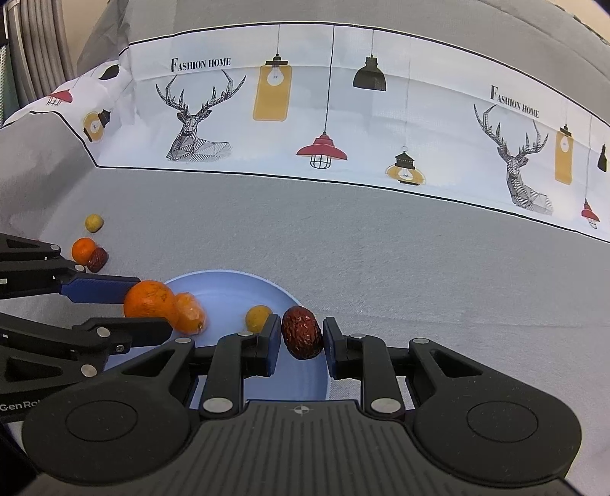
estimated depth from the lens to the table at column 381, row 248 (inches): 12.8
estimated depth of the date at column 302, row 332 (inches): 5.4
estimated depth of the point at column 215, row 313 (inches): 10.1
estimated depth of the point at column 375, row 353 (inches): 3.5
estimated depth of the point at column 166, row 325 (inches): 5.8
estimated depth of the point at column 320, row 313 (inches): 10.6
